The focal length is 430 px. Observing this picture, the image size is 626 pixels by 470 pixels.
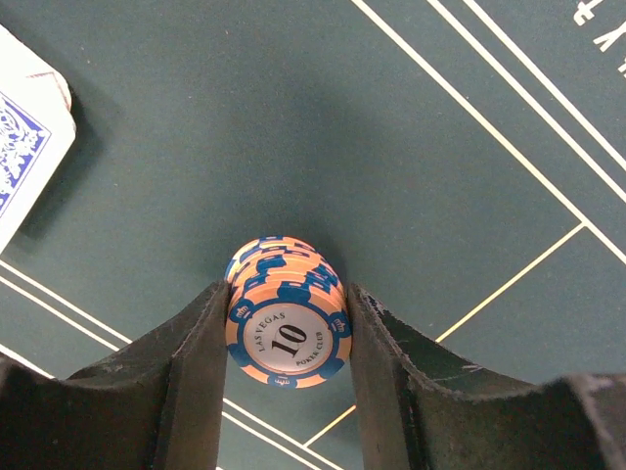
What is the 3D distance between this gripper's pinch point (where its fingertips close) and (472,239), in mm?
70

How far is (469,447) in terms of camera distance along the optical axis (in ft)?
0.183

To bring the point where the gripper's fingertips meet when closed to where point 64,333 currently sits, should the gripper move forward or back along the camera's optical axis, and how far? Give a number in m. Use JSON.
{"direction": "forward", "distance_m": 0.024}

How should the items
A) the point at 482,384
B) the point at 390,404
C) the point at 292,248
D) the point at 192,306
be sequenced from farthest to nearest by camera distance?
the point at 292,248 → the point at 192,306 → the point at 390,404 → the point at 482,384

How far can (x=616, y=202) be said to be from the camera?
14.3cm

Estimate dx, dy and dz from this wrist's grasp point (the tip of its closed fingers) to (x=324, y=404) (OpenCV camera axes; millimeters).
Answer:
(14, 46, 37)

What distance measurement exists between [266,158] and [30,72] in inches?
2.85

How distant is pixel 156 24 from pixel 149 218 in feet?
0.206

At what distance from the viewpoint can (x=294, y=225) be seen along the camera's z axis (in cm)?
14.9

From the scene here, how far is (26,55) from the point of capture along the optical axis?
0.397 feet

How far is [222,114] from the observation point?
0.133 meters

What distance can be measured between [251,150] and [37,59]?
0.228 ft

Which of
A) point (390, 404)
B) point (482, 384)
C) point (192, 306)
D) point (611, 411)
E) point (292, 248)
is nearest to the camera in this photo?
point (611, 411)

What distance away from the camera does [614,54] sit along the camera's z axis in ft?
0.408

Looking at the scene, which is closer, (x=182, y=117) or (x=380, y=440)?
(x=380, y=440)

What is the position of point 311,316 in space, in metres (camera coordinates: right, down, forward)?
(-0.001, 0.025, 0.129)

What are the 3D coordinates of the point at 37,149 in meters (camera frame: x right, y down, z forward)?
(-0.081, -0.025, 0.120)

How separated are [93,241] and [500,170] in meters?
0.144

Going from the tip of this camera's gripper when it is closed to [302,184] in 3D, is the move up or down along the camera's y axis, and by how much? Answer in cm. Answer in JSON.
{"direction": "up", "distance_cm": 4.5}

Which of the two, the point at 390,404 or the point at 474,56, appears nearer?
the point at 390,404

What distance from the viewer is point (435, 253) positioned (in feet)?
0.500

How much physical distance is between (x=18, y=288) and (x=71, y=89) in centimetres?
8.5

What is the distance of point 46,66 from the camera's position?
0.125 m

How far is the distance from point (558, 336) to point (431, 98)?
0.106 meters

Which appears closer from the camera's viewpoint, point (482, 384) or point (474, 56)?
point (482, 384)

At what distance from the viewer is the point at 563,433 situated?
1.63 inches

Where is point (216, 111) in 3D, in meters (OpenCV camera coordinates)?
(-0.030, -0.039, 0.132)
